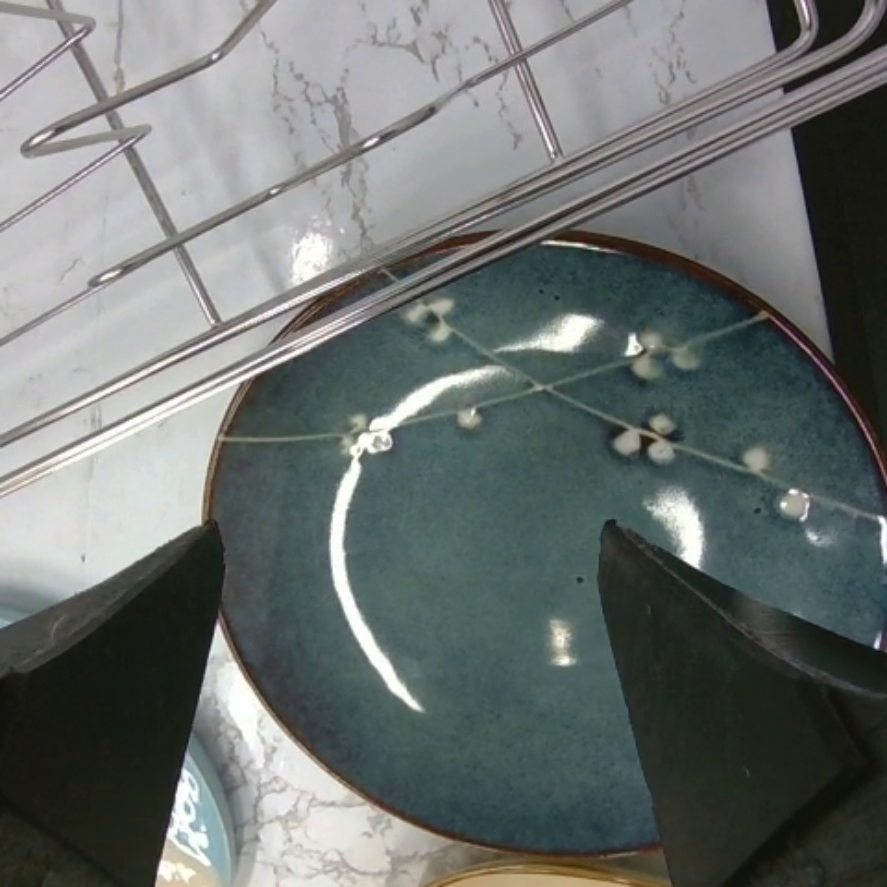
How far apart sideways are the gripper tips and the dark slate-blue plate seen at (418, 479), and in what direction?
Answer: right: 0.1 inches
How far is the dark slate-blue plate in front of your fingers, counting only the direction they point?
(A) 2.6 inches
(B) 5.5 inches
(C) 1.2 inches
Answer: (A)
